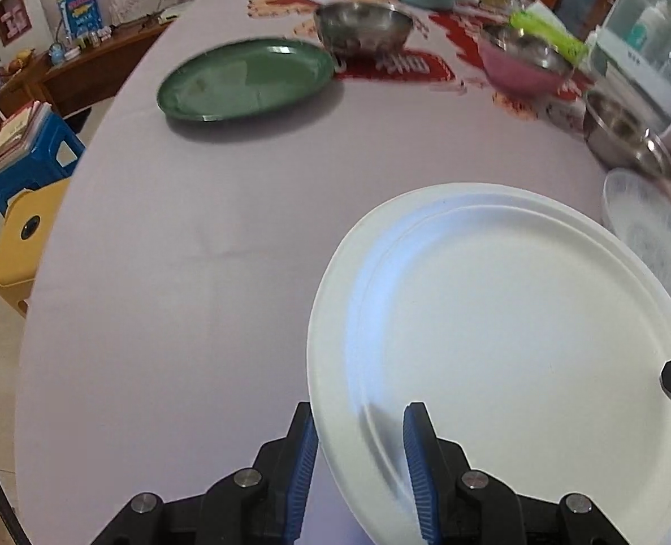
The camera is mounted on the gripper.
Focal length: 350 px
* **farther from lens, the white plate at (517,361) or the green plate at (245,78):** The green plate.
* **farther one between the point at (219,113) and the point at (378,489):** The point at (219,113).
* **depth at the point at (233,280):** 21 centimeters.
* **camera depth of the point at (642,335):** 14 centimeters.
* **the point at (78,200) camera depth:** 24 centimeters.
